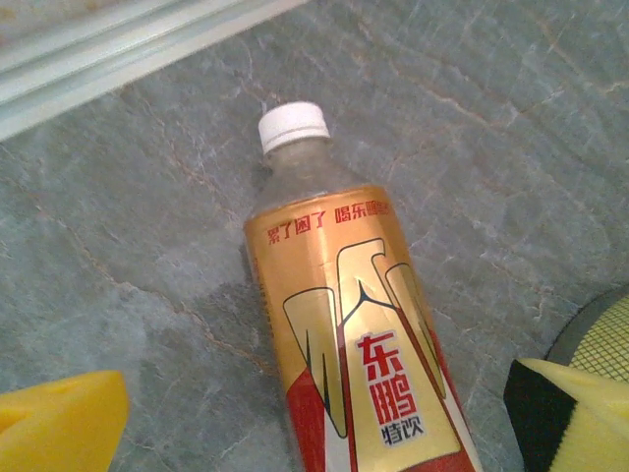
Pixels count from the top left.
Operator: How far apart sideways are the gripper tips and the gold-and-red bottle at (364, 344), and in what direction in m?
Robot: Should be 0.017 metres to the right.
Operator: How far away from the viewer does the gold-and-red bottle at (364, 344) sit in m?
Robot: It's about 0.133 metres away.
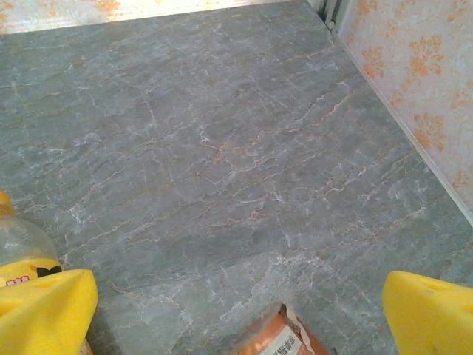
Operator: How far apart sideways are the gripper tips and the brown-labelled bottle at (277, 336), and in what direction in m?
Robot: Should be 0.021 metres to the right.
Operator: How far away from the viewer does the brown-labelled bottle at (277, 336) sit in m?
Robot: It's about 0.160 metres away.
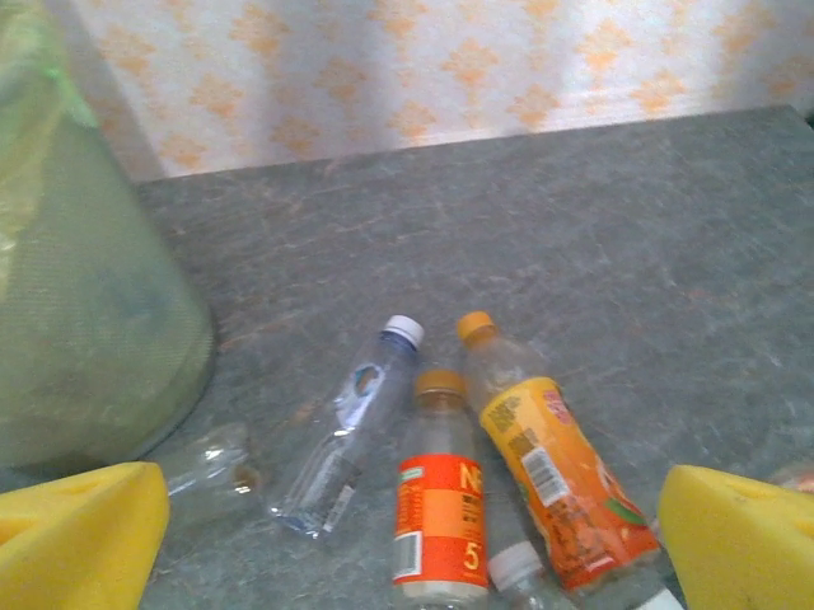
Operator: How far apart sideways are the gripper tips and the orange-capped bottles at (439, 508), and in what direction in m?
Robot: Should be 0.016 metres to the right.
Operator: How far away from the viewer does the orange-capped bottles at (439, 508) sit in m?
Robot: It's about 0.305 metres away.
